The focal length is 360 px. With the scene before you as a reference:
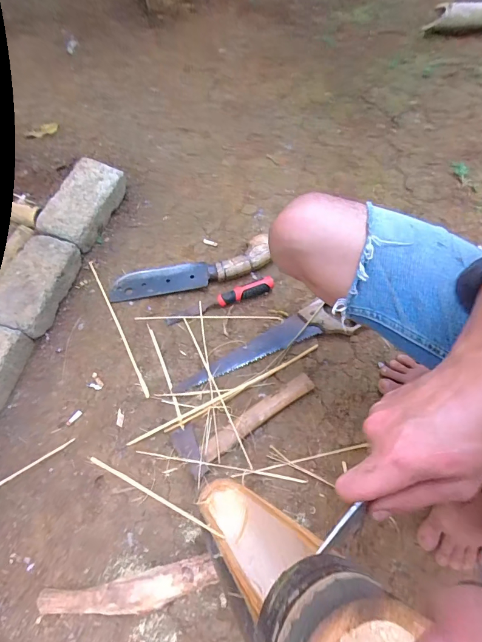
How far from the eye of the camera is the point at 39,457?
0.64 metres

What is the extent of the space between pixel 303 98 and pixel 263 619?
3.953 feet

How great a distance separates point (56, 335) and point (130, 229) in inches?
11.83

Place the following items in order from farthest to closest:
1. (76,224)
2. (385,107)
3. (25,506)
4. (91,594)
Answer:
(385,107), (76,224), (25,506), (91,594)

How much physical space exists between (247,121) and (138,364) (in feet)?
2.53

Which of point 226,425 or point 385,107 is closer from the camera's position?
point 226,425

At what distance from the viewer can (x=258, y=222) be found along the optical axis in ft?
2.80

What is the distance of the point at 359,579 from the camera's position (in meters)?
0.18

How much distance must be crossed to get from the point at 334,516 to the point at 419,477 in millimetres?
432

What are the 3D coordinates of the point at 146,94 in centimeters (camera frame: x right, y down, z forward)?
(-28.5, -68.4, 108.5)

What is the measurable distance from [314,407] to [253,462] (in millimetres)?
149

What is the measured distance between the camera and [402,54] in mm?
1074

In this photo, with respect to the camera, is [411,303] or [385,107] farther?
[385,107]

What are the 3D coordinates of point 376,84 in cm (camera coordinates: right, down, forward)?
(38.9, -68.1, 103.6)

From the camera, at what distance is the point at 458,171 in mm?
906

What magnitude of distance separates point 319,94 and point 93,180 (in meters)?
0.70

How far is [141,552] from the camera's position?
58.9 cm

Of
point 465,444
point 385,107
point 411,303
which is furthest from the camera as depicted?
point 385,107

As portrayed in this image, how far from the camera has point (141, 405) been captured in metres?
0.68

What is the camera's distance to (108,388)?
0.70m

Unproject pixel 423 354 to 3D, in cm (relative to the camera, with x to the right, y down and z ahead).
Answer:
(23.3, 4.3, 45.9)

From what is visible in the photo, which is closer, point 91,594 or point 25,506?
point 91,594

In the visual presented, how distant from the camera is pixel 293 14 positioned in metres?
1.24
